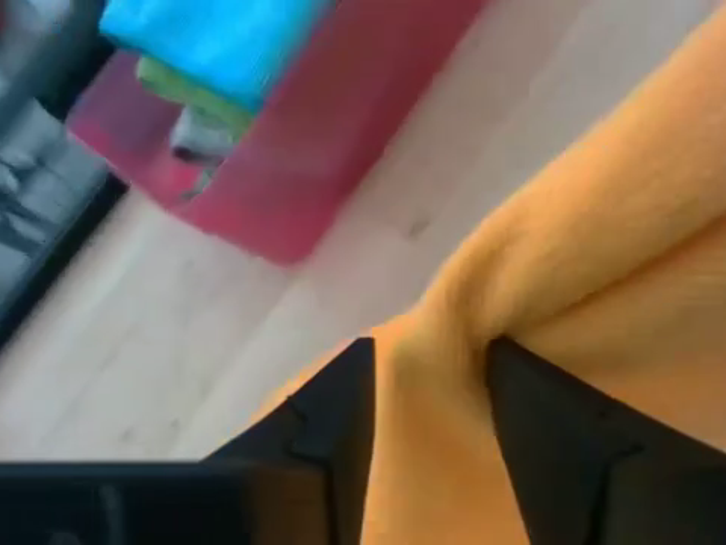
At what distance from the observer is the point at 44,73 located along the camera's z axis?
2037mm

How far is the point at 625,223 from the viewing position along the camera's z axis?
92mm

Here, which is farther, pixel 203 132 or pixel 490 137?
pixel 203 132

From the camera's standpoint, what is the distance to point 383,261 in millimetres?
214

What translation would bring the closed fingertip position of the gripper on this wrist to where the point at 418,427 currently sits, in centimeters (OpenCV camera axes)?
(-0.3, 1.6, 0.5)

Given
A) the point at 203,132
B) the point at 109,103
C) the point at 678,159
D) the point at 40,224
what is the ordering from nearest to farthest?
the point at 678,159 → the point at 203,132 → the point at 109,103 → the point at 40,224

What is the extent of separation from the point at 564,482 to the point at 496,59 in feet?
0.69

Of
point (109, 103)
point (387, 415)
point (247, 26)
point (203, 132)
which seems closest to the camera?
point (387, 415)

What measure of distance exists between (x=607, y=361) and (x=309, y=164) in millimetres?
155

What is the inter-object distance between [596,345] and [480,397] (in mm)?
27

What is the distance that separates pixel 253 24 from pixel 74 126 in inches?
6.61

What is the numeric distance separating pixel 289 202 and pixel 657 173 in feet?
0.52

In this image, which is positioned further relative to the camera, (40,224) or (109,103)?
(40,224)

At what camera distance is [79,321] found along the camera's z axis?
1.097 ft

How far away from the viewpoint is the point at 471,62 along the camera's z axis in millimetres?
239

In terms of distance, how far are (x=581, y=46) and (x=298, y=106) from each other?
12.4 cm

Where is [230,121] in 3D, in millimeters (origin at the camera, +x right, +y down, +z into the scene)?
(-57, -65, 214)

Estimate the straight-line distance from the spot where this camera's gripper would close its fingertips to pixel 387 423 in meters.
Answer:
0.02

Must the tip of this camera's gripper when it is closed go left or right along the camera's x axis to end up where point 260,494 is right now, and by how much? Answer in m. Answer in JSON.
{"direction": "left", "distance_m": 0.024}

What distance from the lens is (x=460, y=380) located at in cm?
10.5

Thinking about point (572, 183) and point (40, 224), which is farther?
point (40, 224)

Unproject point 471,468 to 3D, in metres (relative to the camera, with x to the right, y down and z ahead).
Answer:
(0.026, 0.048, 0.117)

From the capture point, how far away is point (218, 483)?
36mm

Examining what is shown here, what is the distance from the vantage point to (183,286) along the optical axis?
0.29 metres

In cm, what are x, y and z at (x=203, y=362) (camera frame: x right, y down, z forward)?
(-8.0, 4.5, 25.0)

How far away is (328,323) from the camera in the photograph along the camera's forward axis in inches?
8.50

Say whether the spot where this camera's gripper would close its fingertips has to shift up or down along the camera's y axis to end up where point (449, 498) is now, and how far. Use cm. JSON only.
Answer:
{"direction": "down", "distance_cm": 3.7}
